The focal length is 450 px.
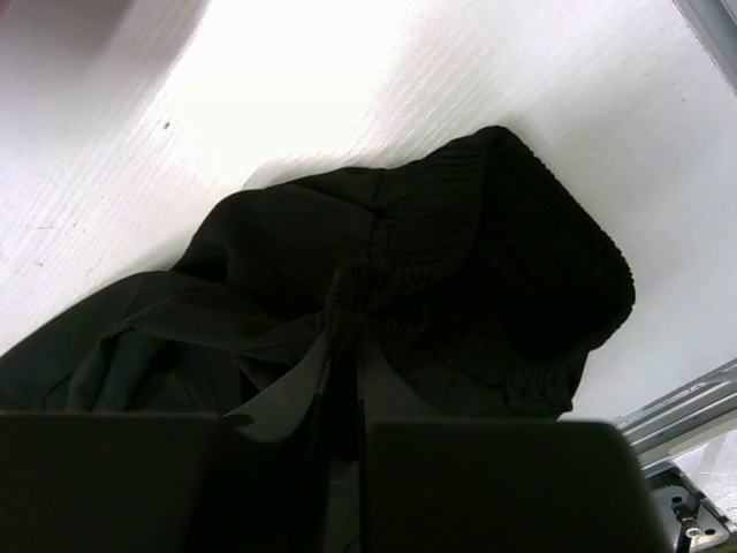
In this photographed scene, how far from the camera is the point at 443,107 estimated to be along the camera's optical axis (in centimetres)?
20.4

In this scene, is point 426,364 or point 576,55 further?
point 426,364

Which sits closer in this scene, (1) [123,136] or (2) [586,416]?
(1) [123,136]

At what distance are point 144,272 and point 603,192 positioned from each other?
0.798 feet

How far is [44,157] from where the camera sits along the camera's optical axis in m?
0.23

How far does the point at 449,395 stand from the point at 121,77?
22.8cm

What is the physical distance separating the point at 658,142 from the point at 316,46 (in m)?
0.16

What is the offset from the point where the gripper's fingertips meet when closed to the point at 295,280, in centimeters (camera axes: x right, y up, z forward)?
(-3.2, 1.8, 8.5)

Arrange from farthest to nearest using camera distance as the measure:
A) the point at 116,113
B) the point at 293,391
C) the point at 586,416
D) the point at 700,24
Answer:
the point at 586,416, the point at 116,113, the point at 700,24, the point at 293,391

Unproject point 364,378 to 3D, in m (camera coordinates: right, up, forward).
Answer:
(-0.001, -0.020, 0.097)

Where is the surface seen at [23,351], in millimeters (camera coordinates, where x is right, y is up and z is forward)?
(-220, -44, 283)

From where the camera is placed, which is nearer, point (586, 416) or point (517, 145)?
point (517, 145)

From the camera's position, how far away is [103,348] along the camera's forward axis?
0.27m

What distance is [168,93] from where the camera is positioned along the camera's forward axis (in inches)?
8.39

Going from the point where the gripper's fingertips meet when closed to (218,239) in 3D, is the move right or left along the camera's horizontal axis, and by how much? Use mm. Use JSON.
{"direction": "left", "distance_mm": 70}

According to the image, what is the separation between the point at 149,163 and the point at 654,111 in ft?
0.79

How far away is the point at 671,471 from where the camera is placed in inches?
11.31

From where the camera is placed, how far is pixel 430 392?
24.2cm

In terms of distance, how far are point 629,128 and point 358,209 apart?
12.7 cm

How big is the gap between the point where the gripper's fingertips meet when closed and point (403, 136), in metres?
0.11

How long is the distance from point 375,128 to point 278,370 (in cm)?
13.2

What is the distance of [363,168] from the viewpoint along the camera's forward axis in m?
0.22

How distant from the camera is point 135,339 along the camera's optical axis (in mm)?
265

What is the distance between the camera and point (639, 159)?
0.20m

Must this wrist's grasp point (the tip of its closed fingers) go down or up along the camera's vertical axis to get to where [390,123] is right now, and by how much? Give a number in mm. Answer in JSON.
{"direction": "up", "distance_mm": 91}

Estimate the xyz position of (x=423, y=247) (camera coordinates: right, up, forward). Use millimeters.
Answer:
(26, 18, 218)

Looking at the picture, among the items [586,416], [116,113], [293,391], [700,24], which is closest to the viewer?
[293,391]
